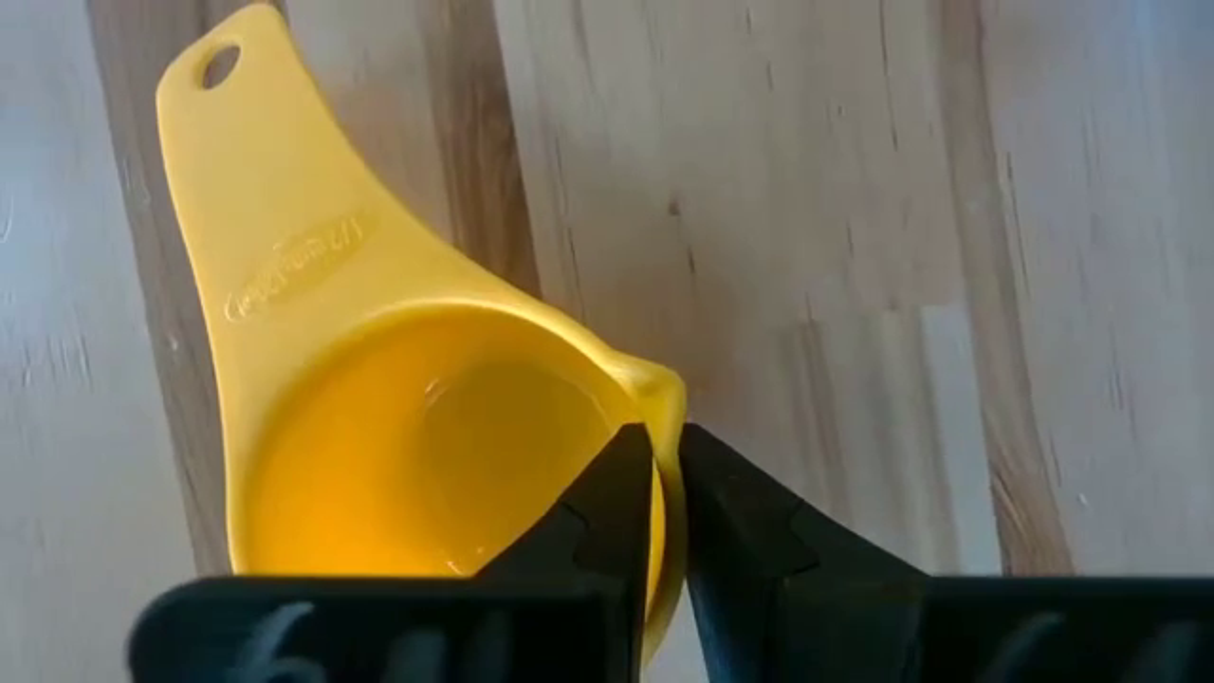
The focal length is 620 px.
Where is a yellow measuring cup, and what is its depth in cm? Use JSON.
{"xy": [427, 401], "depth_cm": 12.1}
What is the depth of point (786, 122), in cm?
12.8
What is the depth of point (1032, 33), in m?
0.125
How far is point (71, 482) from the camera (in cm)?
13.8
